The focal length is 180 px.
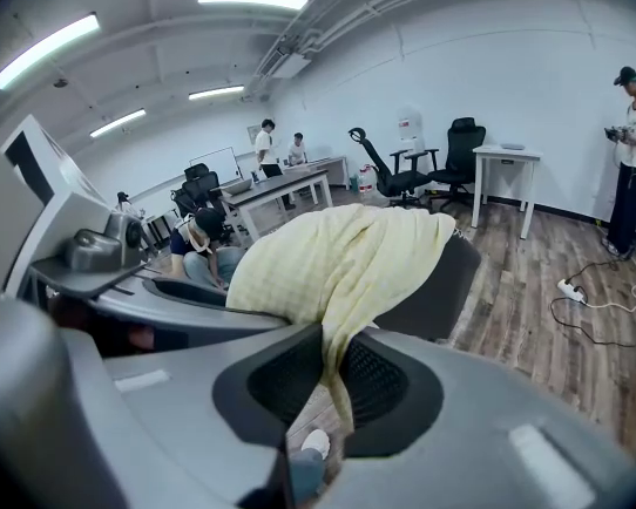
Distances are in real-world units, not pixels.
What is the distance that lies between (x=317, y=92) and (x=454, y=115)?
2.745m

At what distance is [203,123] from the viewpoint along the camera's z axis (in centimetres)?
343.5

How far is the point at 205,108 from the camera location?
3.294m

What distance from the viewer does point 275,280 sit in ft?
0.379

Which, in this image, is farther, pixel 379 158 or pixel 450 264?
pixel 379 158

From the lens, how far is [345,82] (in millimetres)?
2250

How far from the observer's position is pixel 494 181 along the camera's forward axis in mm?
1447

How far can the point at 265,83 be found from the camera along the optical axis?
325.4 centimetres

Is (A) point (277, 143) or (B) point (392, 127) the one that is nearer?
(B) point (392, 127)

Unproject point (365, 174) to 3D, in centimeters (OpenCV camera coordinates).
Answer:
(72.8, -124.8, 251.2)

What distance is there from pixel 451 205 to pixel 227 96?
5.713 meters

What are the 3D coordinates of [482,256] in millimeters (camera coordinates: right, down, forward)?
(1224, 41, 1011)

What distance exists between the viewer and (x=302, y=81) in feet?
9.521

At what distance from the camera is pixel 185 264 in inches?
39.89

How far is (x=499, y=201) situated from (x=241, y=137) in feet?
18.852

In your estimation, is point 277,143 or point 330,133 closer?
point 330,133

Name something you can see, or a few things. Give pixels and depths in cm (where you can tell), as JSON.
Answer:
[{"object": "garment", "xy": [338, 263]}, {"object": "backrest", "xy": [437, 293], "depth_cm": 23.5}]

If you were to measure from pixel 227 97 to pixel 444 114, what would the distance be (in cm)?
511.0
